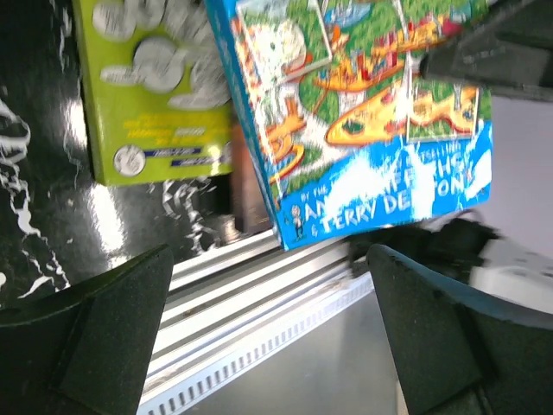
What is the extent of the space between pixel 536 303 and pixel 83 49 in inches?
19.35

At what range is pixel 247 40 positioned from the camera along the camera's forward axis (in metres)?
0.14

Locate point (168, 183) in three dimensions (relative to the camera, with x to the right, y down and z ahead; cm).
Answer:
(-9.8, -2.4, 29.9)

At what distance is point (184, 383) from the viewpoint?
356 mm

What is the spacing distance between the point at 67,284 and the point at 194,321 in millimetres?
129

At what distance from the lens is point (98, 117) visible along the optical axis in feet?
0.76

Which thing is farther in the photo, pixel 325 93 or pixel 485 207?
pixel 485 207

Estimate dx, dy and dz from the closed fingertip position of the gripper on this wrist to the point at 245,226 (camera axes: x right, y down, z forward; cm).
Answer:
(-2.8, -0.4, 16.3)

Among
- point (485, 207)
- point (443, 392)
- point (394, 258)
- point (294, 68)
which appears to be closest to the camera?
point (443, 392)

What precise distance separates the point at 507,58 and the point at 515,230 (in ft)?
2.17

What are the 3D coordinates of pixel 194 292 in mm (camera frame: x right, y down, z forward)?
(-85, 84, 343)

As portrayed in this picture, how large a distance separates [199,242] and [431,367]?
0.27m

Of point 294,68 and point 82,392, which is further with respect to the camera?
point 294,68

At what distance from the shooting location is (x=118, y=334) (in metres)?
0.10

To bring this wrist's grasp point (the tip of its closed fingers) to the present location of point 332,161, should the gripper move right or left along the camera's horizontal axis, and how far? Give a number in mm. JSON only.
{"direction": "right", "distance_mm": 28}

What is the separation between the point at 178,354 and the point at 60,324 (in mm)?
304

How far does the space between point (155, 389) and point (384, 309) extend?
29.7 cm

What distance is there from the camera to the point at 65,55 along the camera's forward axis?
0.23m

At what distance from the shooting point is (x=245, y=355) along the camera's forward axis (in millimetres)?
403

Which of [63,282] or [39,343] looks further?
[63,282]

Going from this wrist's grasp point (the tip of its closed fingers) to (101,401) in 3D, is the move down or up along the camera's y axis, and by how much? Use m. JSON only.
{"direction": "down", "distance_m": 0.032}

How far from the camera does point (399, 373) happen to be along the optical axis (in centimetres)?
11.8

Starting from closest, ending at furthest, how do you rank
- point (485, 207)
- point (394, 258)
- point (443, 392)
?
point (443, 392) → point (394, 258) → point (485, 207)

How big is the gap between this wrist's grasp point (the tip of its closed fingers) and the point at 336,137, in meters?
0.06

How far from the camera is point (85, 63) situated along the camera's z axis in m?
0.22

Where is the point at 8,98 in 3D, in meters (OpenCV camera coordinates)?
(-0.176, -0.074, 0.218)

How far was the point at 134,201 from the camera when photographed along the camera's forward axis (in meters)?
0.28
